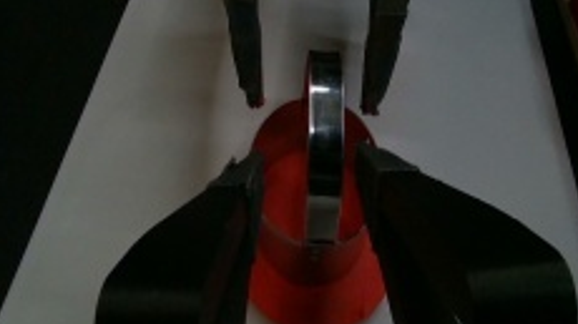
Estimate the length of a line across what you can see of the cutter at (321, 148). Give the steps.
Real size ≈ 1.3 cm
Opposite edges: (307, 148), (343, 148)
Apparent size = 343 − 307 = 36 px
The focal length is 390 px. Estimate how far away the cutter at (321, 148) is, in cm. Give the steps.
Distance = focal length × real size ÷ apparent size = 390 × 1.3 ÷ 36 = 14.1 cm
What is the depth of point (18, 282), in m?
0.199
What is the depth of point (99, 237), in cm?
21.2
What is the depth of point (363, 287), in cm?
18.1
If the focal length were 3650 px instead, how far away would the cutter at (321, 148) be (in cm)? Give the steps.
Distance = focal length × real size ÷ apparent size = 3650 × 1.3 ÷ 36 = 131.8 cm
